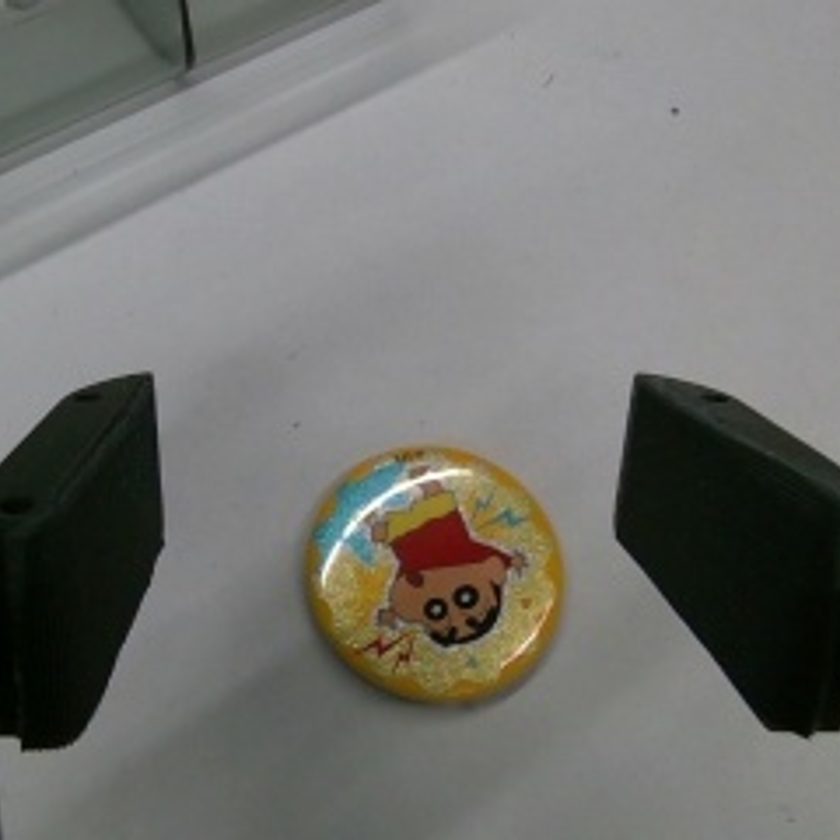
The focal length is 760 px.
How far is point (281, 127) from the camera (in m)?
0.167
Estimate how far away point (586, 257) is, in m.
0.155
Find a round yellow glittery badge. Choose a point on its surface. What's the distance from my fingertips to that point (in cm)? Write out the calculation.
Where the fingertips would meet: at (412, 464), depth ~ 11.2 cm
Round yellow glittery badge: at (432, 551), depth ~ 12.7 cm
Ahead = object depth - fingertip depth = 12.7 - 11.2 = 1.5 cm
Right of the fingertips ~ 0.5 cm
Down from the fingertips ~ 1.6 cm
Distance = sqrt(ahead**2 + right**2 + down**2) = sqrt(1.5**2 + 0.5**2 + 1.6**2) = 2.2 cm
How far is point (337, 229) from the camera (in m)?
0.157
